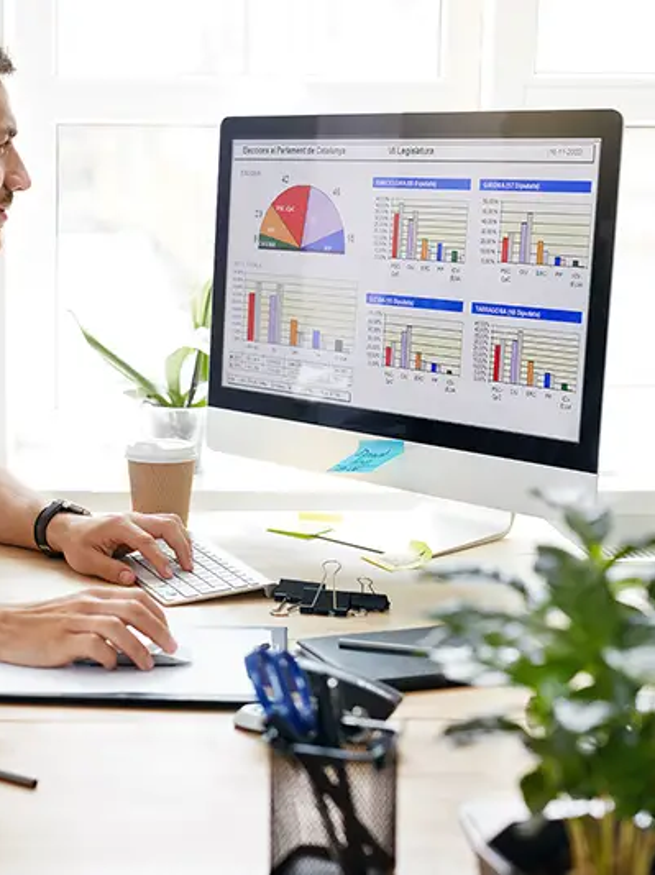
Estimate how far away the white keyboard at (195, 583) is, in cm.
175.2
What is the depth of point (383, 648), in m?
1.501
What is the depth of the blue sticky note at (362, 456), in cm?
189.6
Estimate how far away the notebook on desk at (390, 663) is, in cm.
144.8
